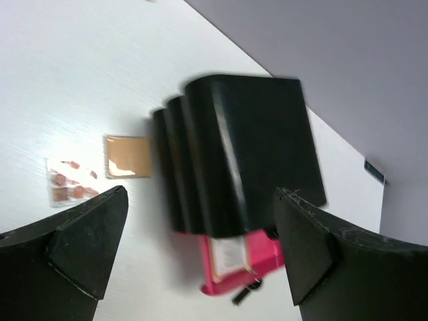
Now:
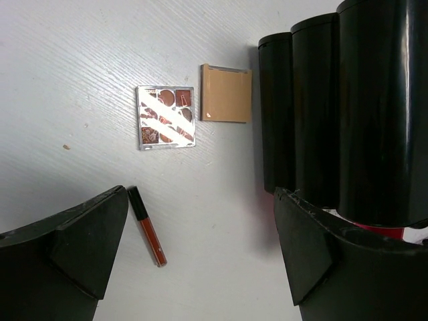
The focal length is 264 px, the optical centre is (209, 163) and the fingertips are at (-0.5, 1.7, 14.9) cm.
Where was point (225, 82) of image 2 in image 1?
[126, 147]
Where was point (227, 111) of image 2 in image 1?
[131, 169]
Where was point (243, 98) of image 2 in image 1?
[144, 157]
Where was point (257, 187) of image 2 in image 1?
[167, 230]
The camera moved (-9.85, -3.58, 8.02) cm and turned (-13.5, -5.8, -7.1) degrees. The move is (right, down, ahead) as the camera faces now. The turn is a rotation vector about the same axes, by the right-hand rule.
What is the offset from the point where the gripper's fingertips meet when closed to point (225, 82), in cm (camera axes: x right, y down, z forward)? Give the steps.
In image 1: (126, 147)
Lens distortion: small
With the camera's turn undone = (126, 147) rotated by (13.5, 5.8, 7.1) degrees = (158, 75)
Shift in x = 158 - 225 = -67 px
Pixels from centre = 158 - 209 = -51 px
Depth = (focal length * move right - pixels from centre * move ahead) / shift = (264 * (-9.85) - (-51) * 8.02) / (-67) = (-2600.4 - (-409.02)) / (-67) = -2191.38 / (-67) = 32.7 cm
Right of the camera = (x - centre x) * depth / focal length = (225 - 209) * 32.7 / 264 = 2.0 cm
Down from the camera = (y - centre y) * depth / focal length = (82 - 163) * 32.7 / 264 = -10.0 cm
Offset = (right, down, depth) - fingertips = (2.0, -10.0, 32.7) - (-0.5, 1.7, 14.9) = (2.5, -11.7, 17.8) cm
Between the fingers? no
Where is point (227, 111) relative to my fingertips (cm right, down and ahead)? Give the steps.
In image 1: (131, 169)
Lens distortion: small
With the camera's turn undone = (131, 169) rotated by (13.5, 5.8, 7.1) degrees = (161, 98)
Shift in x = 161 - 227 = -66 px
Pixels from centre = 161 - 209 = -48 px
Depth = (focal length * move right - pixels from centre * move ahead) / shift = (264 * (-9.85) - (-48) * 8.02) / (-66) = (-2600.4 - (-384.96)) / (-66) = -2215.44 / (-66) = 33.6 cm
Right of the camera = (x - centre x) * depth / focal length = (227 - 209) * 33.6 / 264 = 2.3 cm
Down from the camera = (y - centre y) * depth / focal length = (111 - 163) * 33.6 / 264 = -6.6 cm
Offset = (right, down, depth) - fingertips = (2.3, -6.6, 33.6) - (-0.5, 1.7, 14.9) = (2.8, -8.3, 18.7) cm
Between the fingers? no
